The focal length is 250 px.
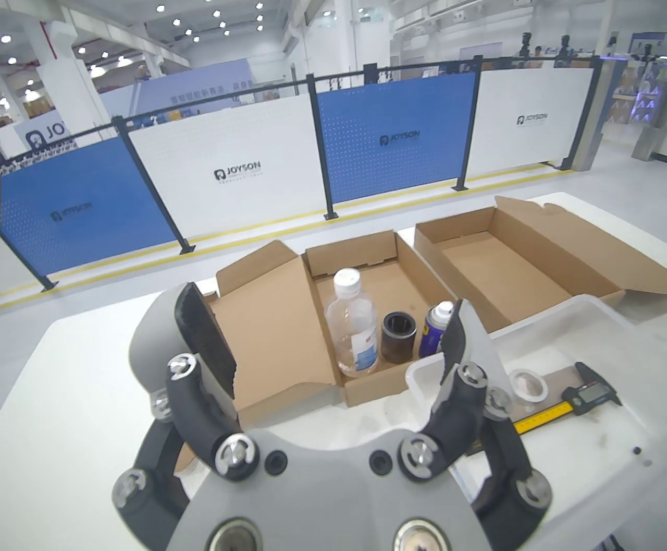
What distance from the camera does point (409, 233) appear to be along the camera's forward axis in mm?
658

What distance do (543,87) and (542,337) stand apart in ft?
10.388

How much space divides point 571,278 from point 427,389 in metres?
0.366

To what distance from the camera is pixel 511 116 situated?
228.2 cm

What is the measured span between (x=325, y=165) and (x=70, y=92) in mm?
2814

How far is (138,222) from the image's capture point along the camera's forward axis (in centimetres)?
220.0

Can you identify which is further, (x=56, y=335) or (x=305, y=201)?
(x=305, y=201)

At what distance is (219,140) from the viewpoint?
1.968 metres

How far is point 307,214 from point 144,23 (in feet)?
10.755

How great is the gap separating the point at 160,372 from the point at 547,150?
3843mm

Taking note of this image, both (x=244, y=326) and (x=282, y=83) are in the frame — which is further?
(x=282, y=83)

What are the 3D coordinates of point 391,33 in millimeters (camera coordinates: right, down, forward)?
(686, -2759, 2546)

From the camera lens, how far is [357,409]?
351 millimetres

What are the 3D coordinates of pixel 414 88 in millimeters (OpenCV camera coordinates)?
(722, -1656, 2017)

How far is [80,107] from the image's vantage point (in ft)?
7.774

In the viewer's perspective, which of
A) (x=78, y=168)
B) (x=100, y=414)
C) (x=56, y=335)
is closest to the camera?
(x=100, y=414)

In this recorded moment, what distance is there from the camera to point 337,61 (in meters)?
2.649

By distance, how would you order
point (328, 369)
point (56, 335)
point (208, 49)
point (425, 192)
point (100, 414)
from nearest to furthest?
point (328, 369) → point (100, 414) → point (56, 335) → point (425, 192) → point (208, 49)

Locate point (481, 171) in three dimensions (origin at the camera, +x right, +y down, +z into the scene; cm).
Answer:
(164.7, -123.3, 262.0)

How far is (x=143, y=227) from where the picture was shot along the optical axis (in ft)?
7.340

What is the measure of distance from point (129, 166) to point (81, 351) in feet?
6.916

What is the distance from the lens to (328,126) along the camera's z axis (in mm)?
2081

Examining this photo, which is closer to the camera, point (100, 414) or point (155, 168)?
point (100, 414)
